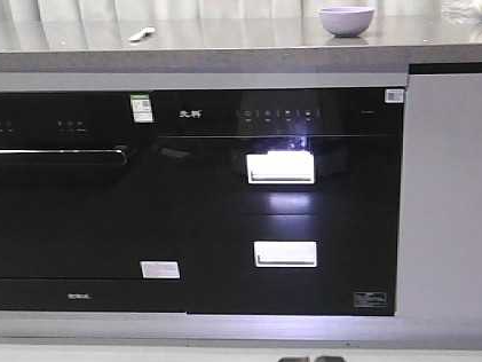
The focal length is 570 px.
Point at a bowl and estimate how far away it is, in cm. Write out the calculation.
Location: (342, 22)
Endpoints: (322, 22), (370, 22)
Apparent span = 370 - 322 = 48 px
Physical span ~ 11.1 cm
Distance = focal length * physical span / apparent span = 570 * 11.1 / 48 = 131.8 cm
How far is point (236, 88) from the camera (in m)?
1.303
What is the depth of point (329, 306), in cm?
157.8
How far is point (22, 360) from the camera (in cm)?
162.0
